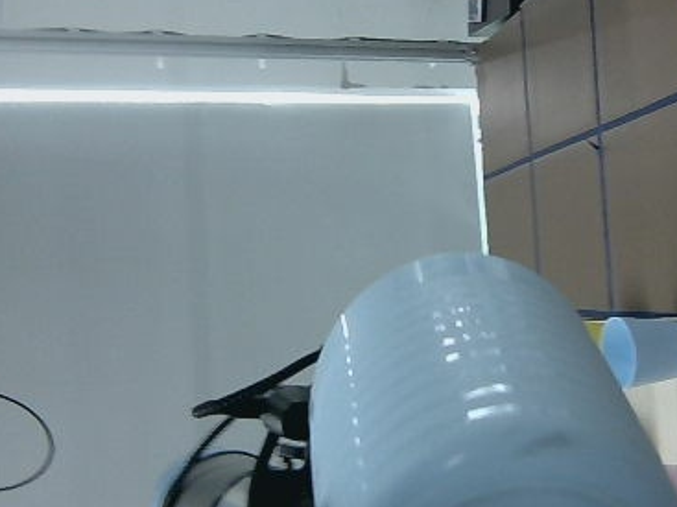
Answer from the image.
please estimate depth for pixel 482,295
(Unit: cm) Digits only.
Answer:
17
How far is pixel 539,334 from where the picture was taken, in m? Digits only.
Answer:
0.16
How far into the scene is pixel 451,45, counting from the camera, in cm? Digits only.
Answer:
157
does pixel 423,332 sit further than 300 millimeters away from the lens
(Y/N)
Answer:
N.
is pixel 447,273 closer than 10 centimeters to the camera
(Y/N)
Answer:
N.
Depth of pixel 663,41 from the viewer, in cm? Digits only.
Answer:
91
